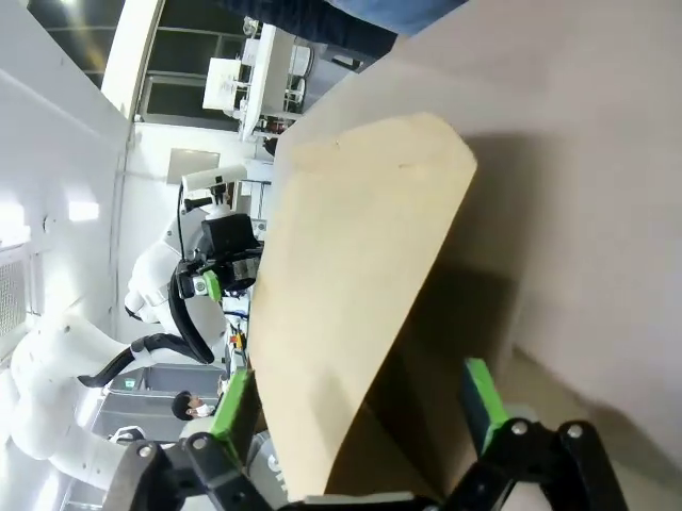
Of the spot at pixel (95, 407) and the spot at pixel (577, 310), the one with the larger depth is the spot at pixel (95, 407).
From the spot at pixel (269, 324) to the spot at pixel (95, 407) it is 520.3 centimeters.
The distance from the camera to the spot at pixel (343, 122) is 40.7 centimeters.
